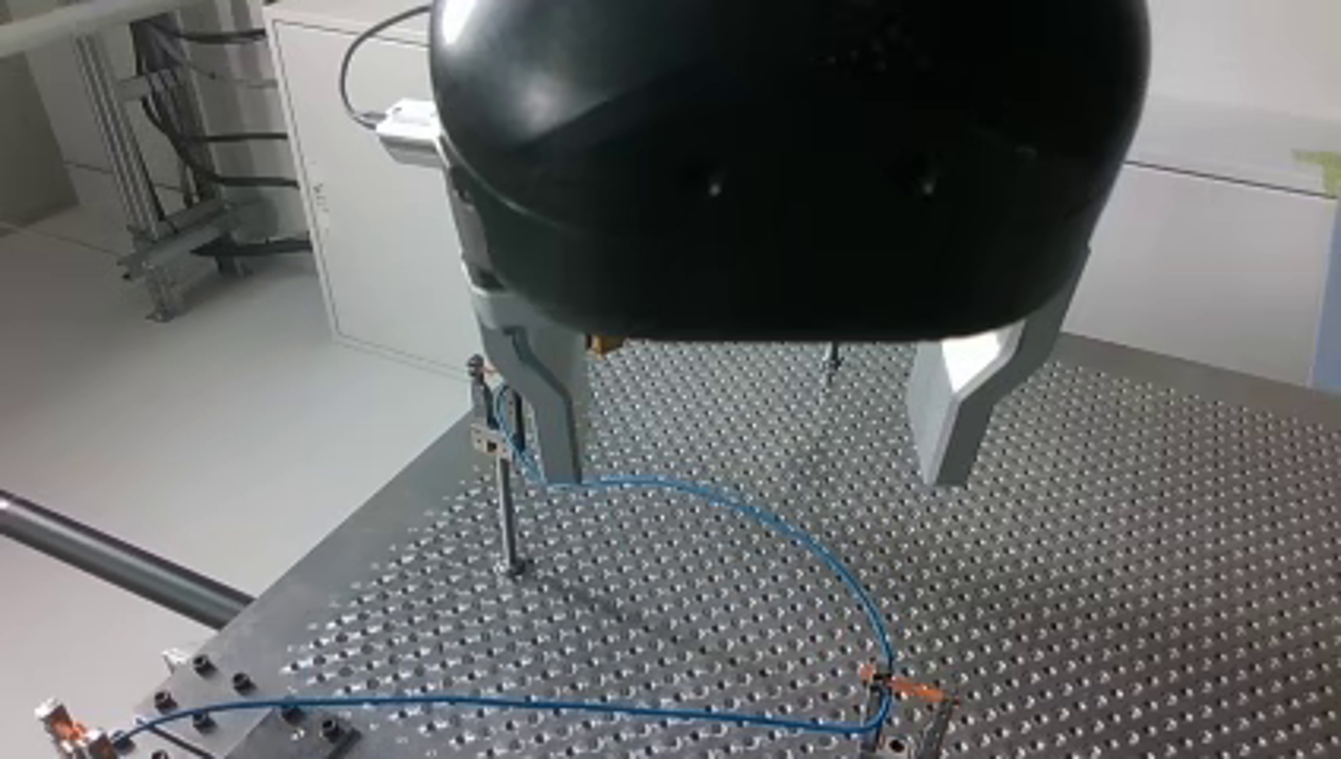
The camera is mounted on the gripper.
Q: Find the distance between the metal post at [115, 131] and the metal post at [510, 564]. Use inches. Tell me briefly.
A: I get 71.4 inches.
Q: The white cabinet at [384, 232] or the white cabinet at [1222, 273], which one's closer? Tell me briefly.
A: The white cabinet at [1222, 273] is nearer the lens.
